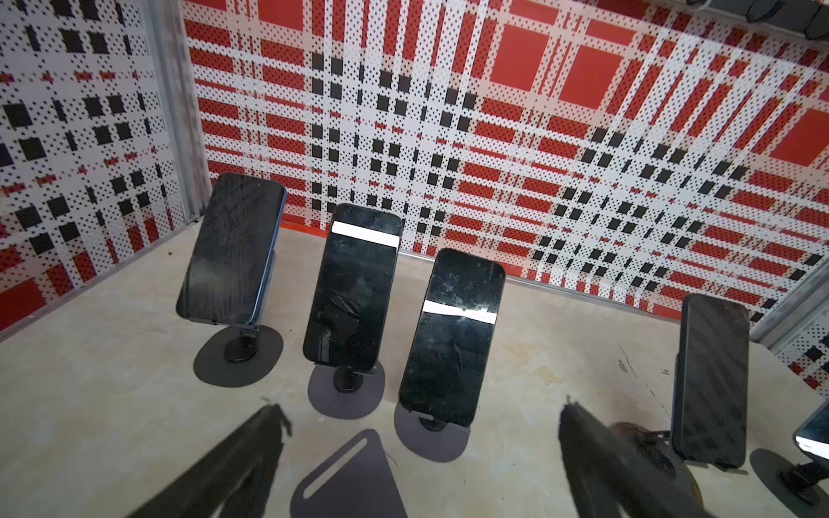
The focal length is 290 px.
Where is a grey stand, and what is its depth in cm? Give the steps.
Location: (435, 439)
Endpoints: (394, 424), (464, 450)
Span in the image = √((464 − 394)² + (450 − 424)²) = 75 px
True span ≈ 7.7 cm
Depth = focal length × true span / span in the image = 290 × 7.7 / 75 = 29.8 cm
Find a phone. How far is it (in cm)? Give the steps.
Location: (441, 382)
Endpoints: (416, 327), (489, 346)
Span in the image = √((489 − 416)² + (346 − 327)²) = 75 px
True span ≈ 7.0 cm
Depth = focal length × true span / span in the image = 290 × 7.0 / 75 = 27.1 cm
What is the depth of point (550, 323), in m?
0.498
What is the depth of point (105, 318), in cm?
33.1
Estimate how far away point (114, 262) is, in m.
0.456
